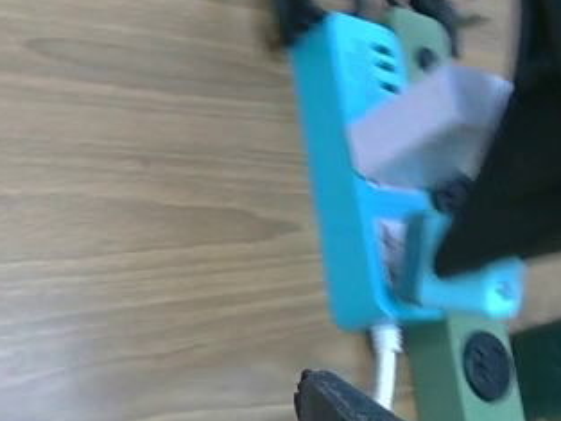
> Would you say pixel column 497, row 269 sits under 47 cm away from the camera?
Yes
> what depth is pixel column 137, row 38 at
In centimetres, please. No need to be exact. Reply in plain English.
Approximately 33 cm.
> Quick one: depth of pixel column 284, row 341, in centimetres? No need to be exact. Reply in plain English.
32 cm from the camera.
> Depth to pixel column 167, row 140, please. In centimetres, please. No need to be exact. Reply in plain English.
32 cm, roughly.
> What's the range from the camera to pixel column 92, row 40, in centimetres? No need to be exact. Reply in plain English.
Roughly 31 cm.
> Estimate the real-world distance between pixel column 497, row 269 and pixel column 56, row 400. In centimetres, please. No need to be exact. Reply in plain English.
It's about 19 cm.
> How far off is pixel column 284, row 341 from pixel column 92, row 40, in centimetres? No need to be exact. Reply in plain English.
About 16 cm.
